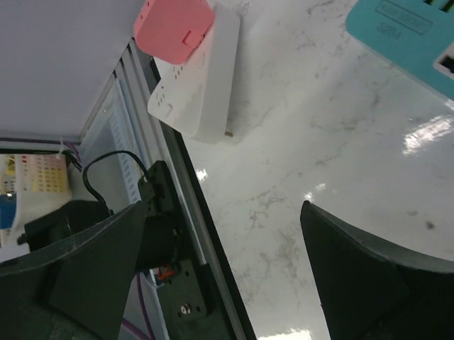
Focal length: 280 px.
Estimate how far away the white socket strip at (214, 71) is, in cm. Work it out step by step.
Real span ≈ 11.2 cm
Opposite edges: (177, 130), (238, 34)
Span in the image = √((238 − 177)² + (130 − 34)²) = 114 px
Distance from the camera = focal length × real span / span in the image = 280 × 11.2 / 114 = 27.5 cm
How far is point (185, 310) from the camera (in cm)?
31.9
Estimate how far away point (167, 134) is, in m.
0.373
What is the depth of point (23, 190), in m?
0.558
